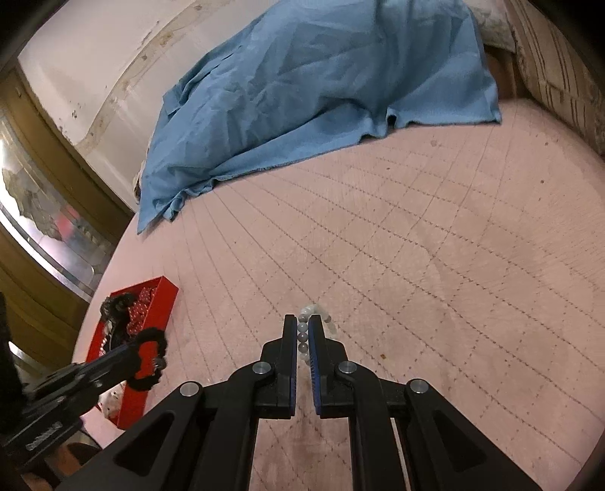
The nearer to the camera, of the spot at (376, 226) and the spot at (112, 355), is the spot at (112, 355).
In the real scene, the spot at (205, 360) and the spot at (312, 453) are separated by 15.2 centimetres, point to point.
The distance between the lens and the spot at (205, 360) is 22.3 centimetres.
In this image, the depth of the spot at (411, 98) is roughly 31.7 centimetres.
